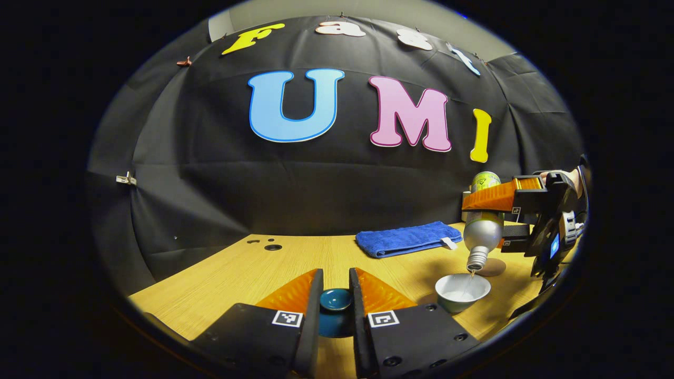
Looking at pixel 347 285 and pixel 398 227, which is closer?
pixel 347 285

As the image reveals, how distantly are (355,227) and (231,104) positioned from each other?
26.82 inches

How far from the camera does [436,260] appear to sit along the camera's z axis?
0.327 m

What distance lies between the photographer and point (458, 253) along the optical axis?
0.337 m

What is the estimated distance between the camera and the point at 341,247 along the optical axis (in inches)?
19.87

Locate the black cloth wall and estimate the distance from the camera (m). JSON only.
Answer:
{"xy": [210, 173], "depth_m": 0.472}

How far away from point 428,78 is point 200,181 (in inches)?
40.04

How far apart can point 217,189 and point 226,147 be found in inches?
6.83

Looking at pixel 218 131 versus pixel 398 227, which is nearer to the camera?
pixel 218 131

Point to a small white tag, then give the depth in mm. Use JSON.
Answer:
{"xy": [448, 242], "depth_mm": 401}

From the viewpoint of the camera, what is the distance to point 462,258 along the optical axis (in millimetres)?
300

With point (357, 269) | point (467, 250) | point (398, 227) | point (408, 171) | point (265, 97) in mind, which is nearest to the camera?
point (357, 269)

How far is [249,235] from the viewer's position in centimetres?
58.6

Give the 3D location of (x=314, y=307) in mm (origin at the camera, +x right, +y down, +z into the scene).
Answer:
(-13, 78, 78)

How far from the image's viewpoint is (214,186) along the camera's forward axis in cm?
48.9

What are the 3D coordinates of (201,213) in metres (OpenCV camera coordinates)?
(-0.501, 0.089, 0.471)

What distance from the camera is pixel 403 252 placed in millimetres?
404

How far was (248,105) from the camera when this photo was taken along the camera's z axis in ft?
1.406

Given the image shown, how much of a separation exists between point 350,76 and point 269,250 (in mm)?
703
